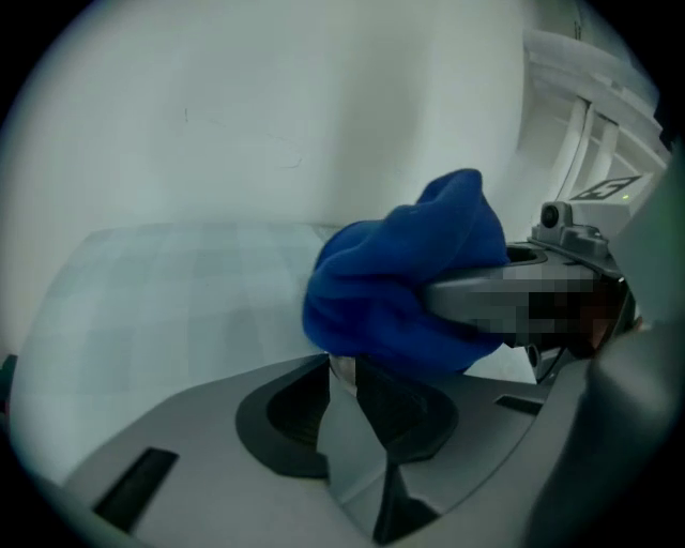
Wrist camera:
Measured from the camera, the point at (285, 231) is 295 millimeters away.
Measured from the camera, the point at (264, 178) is 243 millimeters away.
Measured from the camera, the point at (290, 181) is 270 millimeters away.
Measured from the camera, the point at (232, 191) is 228 millimeters away.
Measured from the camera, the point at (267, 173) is 240 millimeters away.
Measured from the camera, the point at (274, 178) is 252 millimeters away.
